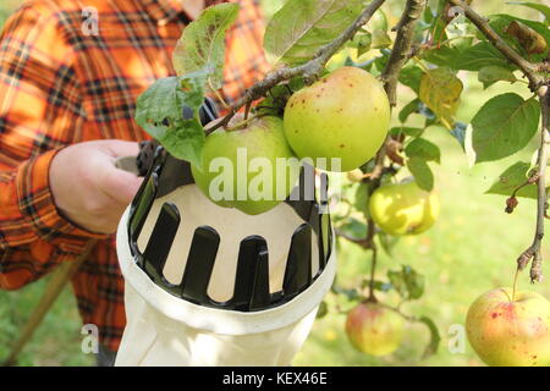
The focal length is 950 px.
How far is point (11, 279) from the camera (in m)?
1.192
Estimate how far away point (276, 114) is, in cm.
65.6
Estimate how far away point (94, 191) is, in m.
1.013
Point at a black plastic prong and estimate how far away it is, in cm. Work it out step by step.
Pixel: (199, 264)
Opposite edges: (192, 301), (208, 226)
Size in the image = sqrt((208 - 192)**2 + (301 - 226)**2) = 77 px
Actual size ~ 5.7 cm
Depth = focal length * actual size / size in the image = 950 * 5.7 / 77 = 70.3 cm
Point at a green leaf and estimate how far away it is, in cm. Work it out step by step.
Pixel: (171, 114)
Opposite edges: (170, 77), (182, 159)
Size in the image = sqrt((182 - 170)**2 + (159 - 77)**2) = 83 px
Actual size ~ 5.1 cm
Depth = focal length * actual size / size in the image = 950 * 5.1 / 83 = 58.4 cm
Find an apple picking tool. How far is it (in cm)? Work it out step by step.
Pixel: (219, 269)
Opposite edges: (119, 235), (319, 303)
Size in the image = sqrt((319 - 119)**2 + (303 - 235)**2) = 211 px
Actual size ~ 16.6 cm
Depth = focal length * actual size / size in the image = 950 * 16.6 / 211 = 74.7 cm
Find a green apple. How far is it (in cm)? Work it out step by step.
Pixel: (339, 119)
Opposite edges: (291, 146), (385, 93)
Size in the image = sqrt((385 - 291)**2 + (146 - 93)**2) = 108 px
Actual size ~ 6.9 cm
Depth = focal length * actual size / size in the image = 950 * 6.9 / 108 = 60.7 cm
